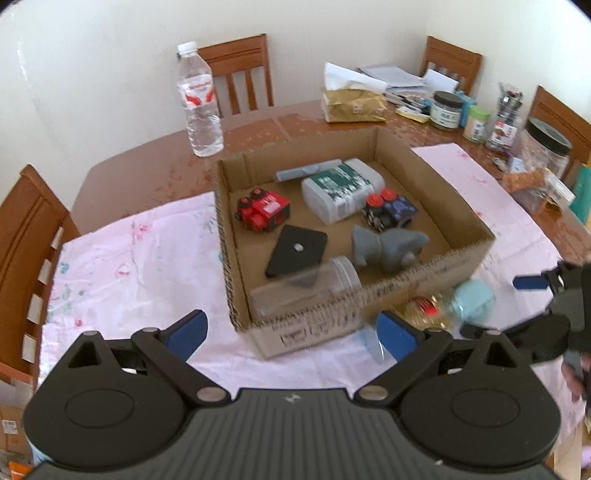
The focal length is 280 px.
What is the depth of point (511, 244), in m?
0.300
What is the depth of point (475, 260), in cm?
22.8
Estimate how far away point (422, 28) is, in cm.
106.3
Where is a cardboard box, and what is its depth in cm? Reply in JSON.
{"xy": [382, 152], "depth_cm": 38.9}
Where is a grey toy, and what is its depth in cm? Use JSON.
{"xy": [395, 249], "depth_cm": 24.1}
